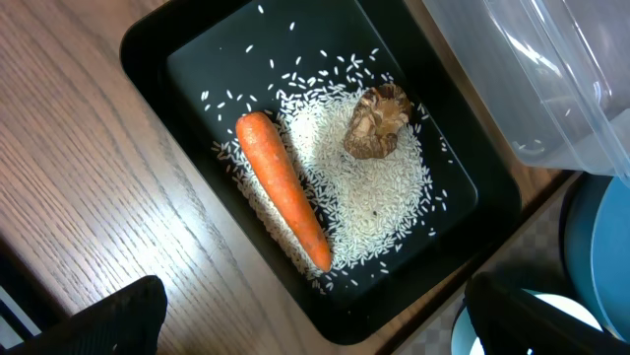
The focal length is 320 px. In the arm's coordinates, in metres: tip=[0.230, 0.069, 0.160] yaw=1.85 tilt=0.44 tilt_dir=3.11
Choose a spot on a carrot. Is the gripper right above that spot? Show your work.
Carrot: pixel (259, 137)
Going straight down, the gripper lands at: (287, 215)
Gap right in the picture ≈ -0.021 m
Gap up in the picture ≈ 0.056 m
Picture right, in the arm's axes = (cos(yaw), sin(yaw)) = (cos(1.85), sin(1.85)) = (-0.276, 0.961)
Picture up, in the arm's axes = (-sin(yaw), cos(yaw)) = (-0.961, -0.276)
Move = gap right · picture right + gap up · picture up = -0.021 · (-0.276, 0.961) + 0.056 · (-0.961, -0.276) = (-0.048, -0.036) m
Target = tip + move = (0.230, 0.069) + (-0.048, -0.036) = (0.182, 0.033) m
Distance to move = √((-0.048)² + (-0.036)²) = 0.060 m
Lined up (within 0.02 m)? 0.060 ≥ 0.02, so no
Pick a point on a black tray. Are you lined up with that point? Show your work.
Black tray: pixel (184, 44)
Going straight down, the gripper lands at: (287, 215)
Gap right in the picture ≈ -0.080 m
Gap up in the picture ≈ 0.128 m
Picture right, in the arm's axes = (cos(yaw), sin(yaw)) = (cos(1.85), sin(1.85)) = (-0.276, 0.961)
Picture up, in the arm's axes = (-sin(yaw), cos(yaw)) = (-0.961, -0.276)
Move = gap right · picture right + gap up · picture up = -0.080 · (-0.276, 0.961) + 0.128 · (-0.961, -0.276) = (-0.101, -0.112) m
Target = tip + move = (0.230, 0.069) + (-0.101, -0.112) = (0.129, -0.043) m
Distance to move = √((-0.101)² + (-0.112)²) = 0.151 m
Lined up (within 0.02 m)? 0.151 ≥ 0.02, so no
